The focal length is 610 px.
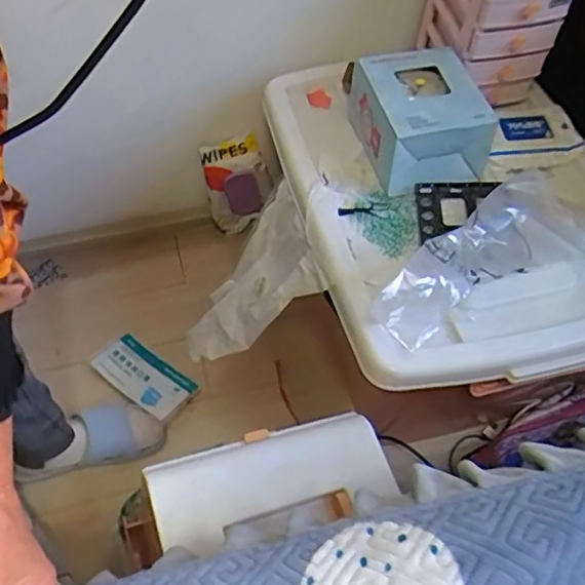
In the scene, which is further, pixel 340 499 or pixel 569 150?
pixel 569 150

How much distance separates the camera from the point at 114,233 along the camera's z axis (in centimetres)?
129.0

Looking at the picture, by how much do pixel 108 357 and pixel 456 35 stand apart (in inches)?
31.44

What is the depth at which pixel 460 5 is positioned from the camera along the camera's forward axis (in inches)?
33.80

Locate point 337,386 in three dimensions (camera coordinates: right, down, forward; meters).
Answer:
(0.080, 0.169, 1.091)

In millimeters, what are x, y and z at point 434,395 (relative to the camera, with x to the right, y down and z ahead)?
(235, 170, 1003)

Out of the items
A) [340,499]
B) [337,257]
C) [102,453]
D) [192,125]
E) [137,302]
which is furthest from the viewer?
[137,302]

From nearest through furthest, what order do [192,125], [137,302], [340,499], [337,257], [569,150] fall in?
[340,499] < [337,257] < [569,150] < [192,125] < [137,302]

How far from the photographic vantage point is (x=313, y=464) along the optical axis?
702mm

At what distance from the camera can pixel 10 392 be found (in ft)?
1.234

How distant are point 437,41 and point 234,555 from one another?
812 mm

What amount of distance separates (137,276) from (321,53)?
60.5 centimetres

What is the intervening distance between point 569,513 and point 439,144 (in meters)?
0.560

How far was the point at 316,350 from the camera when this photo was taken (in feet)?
3.698

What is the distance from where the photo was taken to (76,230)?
4.194 ft

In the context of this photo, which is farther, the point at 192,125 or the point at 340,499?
the point at 192,125

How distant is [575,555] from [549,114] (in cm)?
75.7

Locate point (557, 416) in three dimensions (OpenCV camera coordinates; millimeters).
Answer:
(446, 208, 1022)

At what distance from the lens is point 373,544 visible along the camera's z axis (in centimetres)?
45.1

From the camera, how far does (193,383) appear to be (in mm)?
1091

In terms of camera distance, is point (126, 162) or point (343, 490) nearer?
point (343, 490)

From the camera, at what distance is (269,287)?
93.2 cm

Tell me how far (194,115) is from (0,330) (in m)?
0.838
